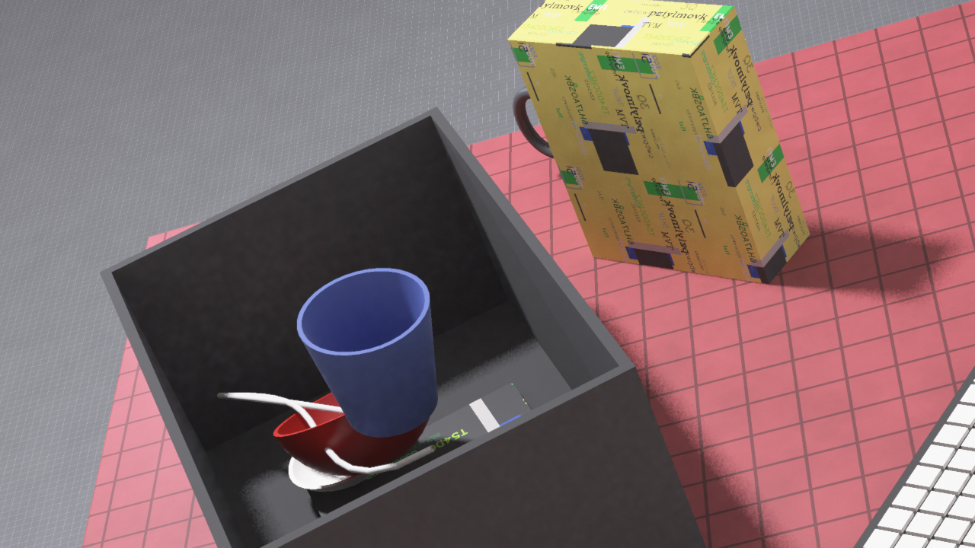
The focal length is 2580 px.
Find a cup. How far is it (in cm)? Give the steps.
Position in the image: (385, 372)
Edge pixels: (359, 271), (373, 436)
Apparent span = sqrt((373 - 359)**2 + (436 - 271)**2) = 166 px
True span ~ 10.5 cm
Distance from the camera = focal length * true span / apparent span = 2580 * 10.5 / 166 = 163.2 cm
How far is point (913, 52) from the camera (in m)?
1.974
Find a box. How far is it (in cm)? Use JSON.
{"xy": [662, 135], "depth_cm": 176.1}
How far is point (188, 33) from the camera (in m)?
3.995
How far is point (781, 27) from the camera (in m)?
3.411
